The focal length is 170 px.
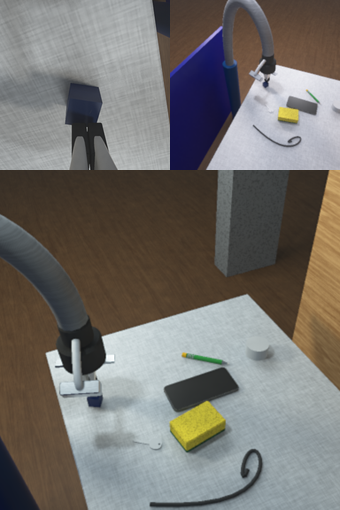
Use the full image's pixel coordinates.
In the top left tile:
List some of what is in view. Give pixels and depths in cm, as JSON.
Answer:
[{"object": "block", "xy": [83, 104], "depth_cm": 12.8}]

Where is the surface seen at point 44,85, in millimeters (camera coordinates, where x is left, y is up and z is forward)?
(35, -1, 147)

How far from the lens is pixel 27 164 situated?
0.635ft

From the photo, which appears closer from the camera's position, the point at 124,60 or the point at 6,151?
the point at 124,60

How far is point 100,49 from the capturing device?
0.14 m

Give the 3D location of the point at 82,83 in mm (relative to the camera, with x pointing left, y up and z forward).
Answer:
(3, 1, 148)

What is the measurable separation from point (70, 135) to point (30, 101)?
2.16 inches

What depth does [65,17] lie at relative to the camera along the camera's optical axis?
0.402ft

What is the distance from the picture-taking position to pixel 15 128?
0.551 feet

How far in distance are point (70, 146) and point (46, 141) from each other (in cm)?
2.7

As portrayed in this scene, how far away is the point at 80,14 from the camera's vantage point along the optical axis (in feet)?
0.40

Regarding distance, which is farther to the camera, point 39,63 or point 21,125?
point 21,125

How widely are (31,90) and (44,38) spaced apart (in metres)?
0.05

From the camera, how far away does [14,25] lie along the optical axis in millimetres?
123

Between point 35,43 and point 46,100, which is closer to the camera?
point 35,43

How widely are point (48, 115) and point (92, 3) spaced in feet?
0.34

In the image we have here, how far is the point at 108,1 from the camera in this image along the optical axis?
0.12m

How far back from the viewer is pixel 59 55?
135 millimetres
